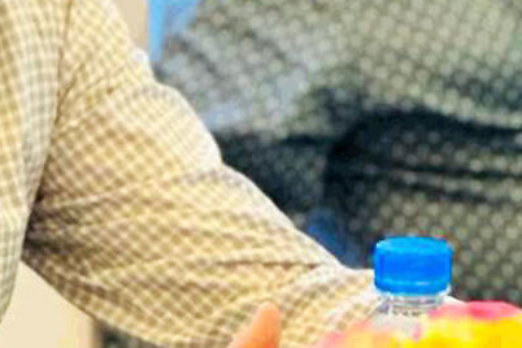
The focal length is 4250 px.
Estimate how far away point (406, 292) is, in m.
1.887
